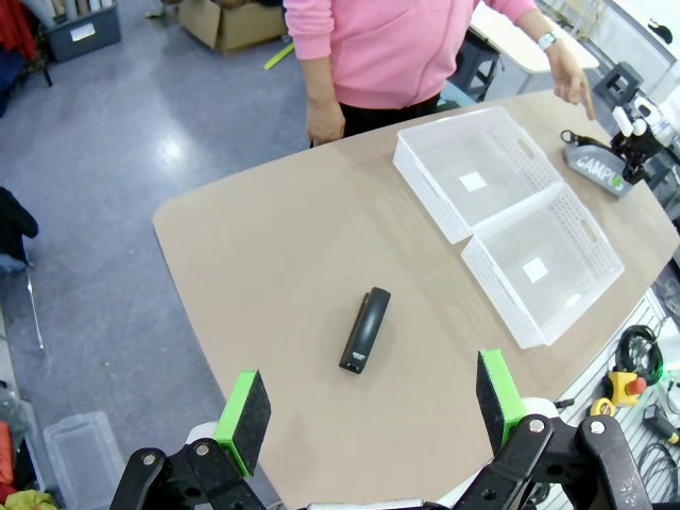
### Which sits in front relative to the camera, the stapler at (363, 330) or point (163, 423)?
stapler at (363, 330)

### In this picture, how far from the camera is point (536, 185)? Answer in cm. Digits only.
72.6

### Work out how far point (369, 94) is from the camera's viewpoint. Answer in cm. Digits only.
82.9

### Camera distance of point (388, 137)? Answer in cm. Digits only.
72.3

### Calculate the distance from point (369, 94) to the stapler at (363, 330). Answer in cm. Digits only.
57.5

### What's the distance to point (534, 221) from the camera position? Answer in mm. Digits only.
703

